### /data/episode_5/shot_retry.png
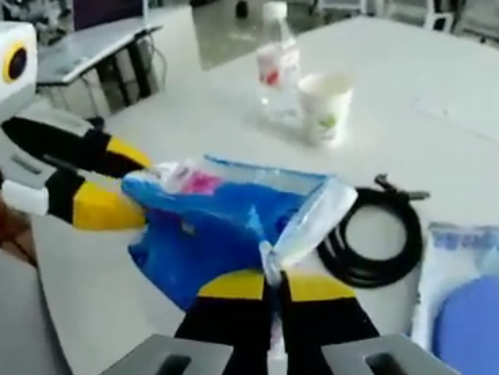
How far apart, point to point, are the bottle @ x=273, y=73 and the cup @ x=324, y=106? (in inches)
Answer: From the bottle @ x=273, y=73 to the cup @ x=324, y=106 it is 3.6 inches.
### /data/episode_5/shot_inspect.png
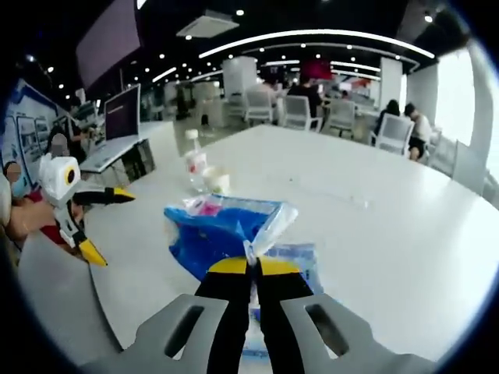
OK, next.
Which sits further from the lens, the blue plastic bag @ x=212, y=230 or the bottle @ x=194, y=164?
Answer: Out of the bottle @ x=194, y=164 and the blue plastic bag @ x=212, y=230, the one further from the camera is the bottle.
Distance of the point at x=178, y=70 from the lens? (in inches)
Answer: The point at x=178, y=70 is at a depth of 161.3 inches.
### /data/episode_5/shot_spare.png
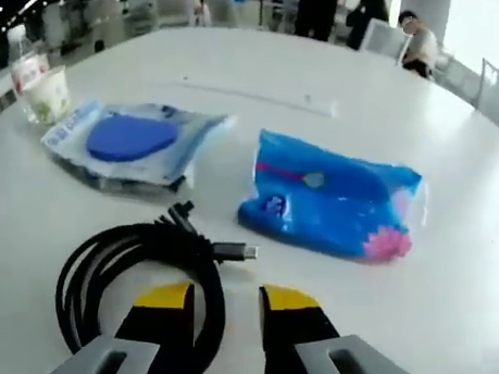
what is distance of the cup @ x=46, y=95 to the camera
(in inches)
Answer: The distance from the camera to the cup @ x=46, y=95 is 7.4 inches.
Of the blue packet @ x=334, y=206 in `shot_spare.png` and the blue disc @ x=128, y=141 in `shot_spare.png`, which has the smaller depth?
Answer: In the depth comparison of the blue packet @ x=334, y=206 in `shot_spare.png` and the blue disc @ x=128, y=141 in `shot_spare.png`, the closer one is the blue packet.
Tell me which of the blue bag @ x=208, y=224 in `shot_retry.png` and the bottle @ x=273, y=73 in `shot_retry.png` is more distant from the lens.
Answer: Of the blue bag @ x=208, y=224 in `shot_retry.png` and the bottle @ x=273, y=73 in `shot_retry.png`, the camera is farther from the bottle.
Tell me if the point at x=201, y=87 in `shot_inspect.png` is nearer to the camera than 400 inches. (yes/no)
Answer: yes
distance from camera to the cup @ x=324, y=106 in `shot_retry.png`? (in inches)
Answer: Looking through the camera, the cup @ x=324, y=106 in `shot_retry.png` is about 12.6 inches away.
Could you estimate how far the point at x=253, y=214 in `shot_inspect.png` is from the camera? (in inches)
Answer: From the lens, the point at x=253, y=214 in `shot_inspect.png` is about 6.2 inches away.
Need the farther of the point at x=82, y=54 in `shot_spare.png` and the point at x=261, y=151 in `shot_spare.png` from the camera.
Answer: Looking at the point at x=82, y=54 in `shot_spare.png` and the point at x=261, y=151 in `shot_spare.png`, the one further back is the point at x=82, y=54 in `shot_spare.png`.
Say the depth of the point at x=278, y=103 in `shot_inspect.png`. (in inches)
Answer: The camera depth at the point at x=278, y=103 in `shot_inspect.png` is 107.7 inches.
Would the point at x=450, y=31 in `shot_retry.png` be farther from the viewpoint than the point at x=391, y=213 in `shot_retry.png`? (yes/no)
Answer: yes
